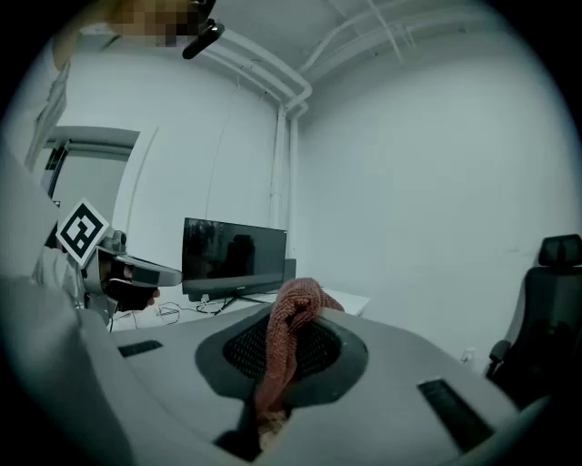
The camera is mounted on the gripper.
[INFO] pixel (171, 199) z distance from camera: 0.68 m
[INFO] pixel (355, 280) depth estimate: 0.95 m
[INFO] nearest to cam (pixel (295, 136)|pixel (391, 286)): pixel (391, 286)
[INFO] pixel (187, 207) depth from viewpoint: 0.75 m
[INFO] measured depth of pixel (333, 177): 1.15 m
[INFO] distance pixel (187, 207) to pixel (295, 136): 1.36 m
